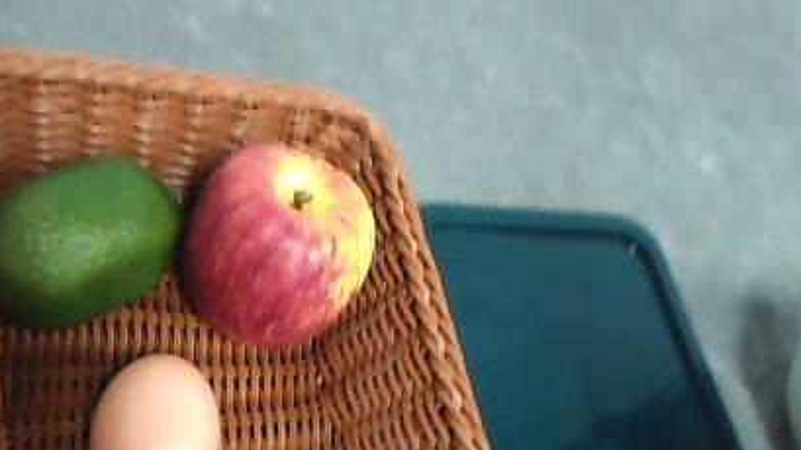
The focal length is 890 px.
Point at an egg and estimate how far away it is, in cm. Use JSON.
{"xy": [155, 437], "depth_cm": 29.4}
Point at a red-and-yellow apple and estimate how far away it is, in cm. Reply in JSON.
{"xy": [279, 243], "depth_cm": 31.3}
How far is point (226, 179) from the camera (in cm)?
32.2
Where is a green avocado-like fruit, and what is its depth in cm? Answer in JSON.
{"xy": [77, 235], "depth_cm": 30.1}
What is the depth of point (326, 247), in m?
0.319
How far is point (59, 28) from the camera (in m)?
0.425
